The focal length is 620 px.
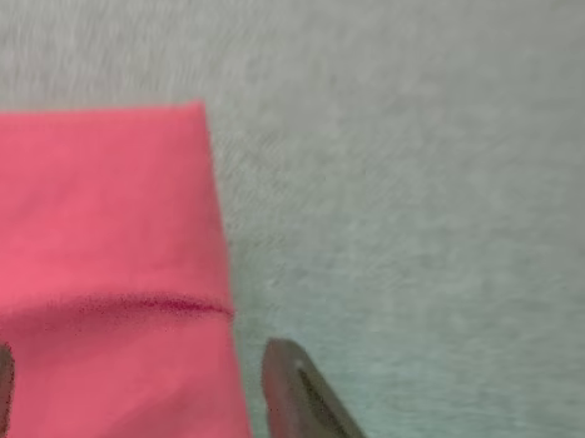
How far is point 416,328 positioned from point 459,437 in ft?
0.092

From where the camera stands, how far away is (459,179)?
0.622 feet

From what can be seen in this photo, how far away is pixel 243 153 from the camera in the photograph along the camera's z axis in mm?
188

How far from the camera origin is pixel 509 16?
0.738ft

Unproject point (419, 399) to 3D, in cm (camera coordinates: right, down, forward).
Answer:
(3.0, 4.4, 15.7)

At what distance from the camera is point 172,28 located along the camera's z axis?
0.212 m

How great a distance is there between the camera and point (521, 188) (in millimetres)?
190

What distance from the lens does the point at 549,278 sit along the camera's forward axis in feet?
0.580

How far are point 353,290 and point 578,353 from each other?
5.4 centimetres

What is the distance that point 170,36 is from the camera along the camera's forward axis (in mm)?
210

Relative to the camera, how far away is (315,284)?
6.65 inches

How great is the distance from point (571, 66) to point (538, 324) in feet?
0.283

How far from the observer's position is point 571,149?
0.199m

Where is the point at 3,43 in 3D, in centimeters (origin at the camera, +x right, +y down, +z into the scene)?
(-9.8, -6.2, 20.5)

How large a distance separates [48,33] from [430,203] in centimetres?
13.5

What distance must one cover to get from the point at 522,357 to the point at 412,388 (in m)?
0.028

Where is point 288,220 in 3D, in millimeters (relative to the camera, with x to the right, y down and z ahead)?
(-1, 1, 178)

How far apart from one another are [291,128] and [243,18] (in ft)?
0.158
